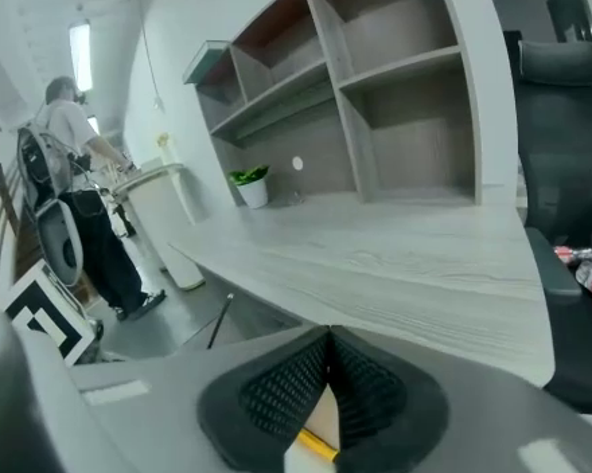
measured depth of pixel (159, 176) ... 112.3 cm
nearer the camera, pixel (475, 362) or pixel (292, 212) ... Pixel (475, 362)
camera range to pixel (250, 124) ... 77.2 cm
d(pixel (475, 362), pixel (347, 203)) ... 45.4 cm
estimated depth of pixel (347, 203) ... 51.9 cm
